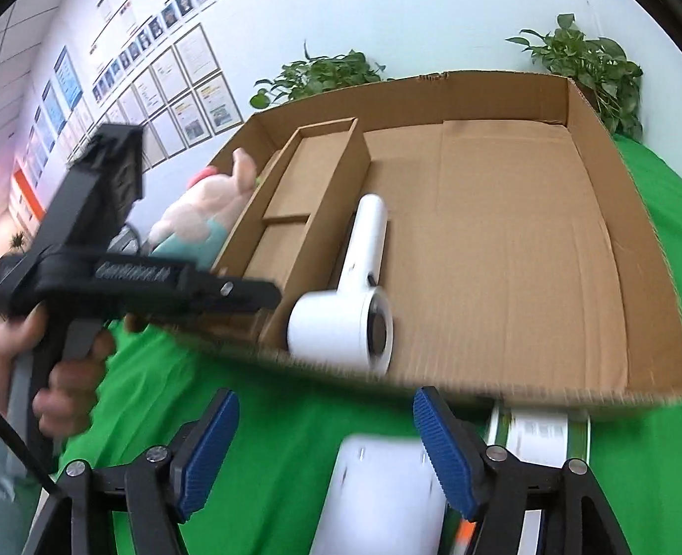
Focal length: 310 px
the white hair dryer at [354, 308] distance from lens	16.4 cm.
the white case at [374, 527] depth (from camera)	10.4 cm.
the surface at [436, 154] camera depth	29.9 cm.
